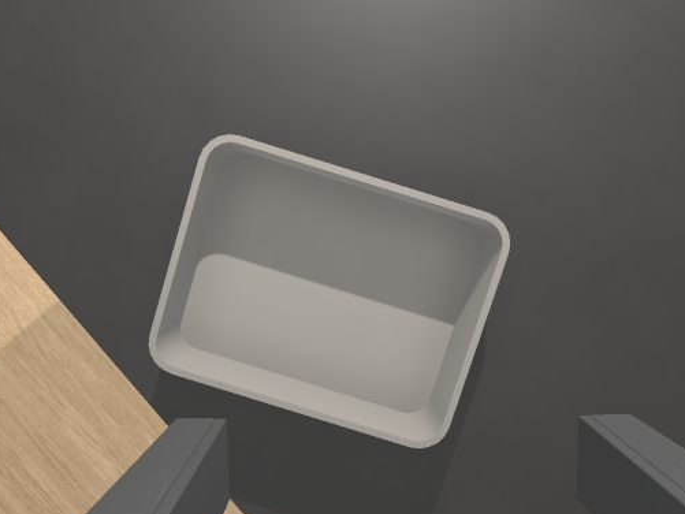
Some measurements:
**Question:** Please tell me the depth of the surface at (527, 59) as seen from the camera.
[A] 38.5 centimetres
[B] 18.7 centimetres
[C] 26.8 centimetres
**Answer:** A

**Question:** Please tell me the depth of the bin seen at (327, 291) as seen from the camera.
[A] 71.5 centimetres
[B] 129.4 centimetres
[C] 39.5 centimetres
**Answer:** C

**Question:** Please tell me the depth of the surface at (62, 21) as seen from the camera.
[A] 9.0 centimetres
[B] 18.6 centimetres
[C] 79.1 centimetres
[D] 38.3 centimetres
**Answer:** D

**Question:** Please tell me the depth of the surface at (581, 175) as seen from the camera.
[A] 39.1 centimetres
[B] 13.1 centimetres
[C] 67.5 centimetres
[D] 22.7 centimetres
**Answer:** A

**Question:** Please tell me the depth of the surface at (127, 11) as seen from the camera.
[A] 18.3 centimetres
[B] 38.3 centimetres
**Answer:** B

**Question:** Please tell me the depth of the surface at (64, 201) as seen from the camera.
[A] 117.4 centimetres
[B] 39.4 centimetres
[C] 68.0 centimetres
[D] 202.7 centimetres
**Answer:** B

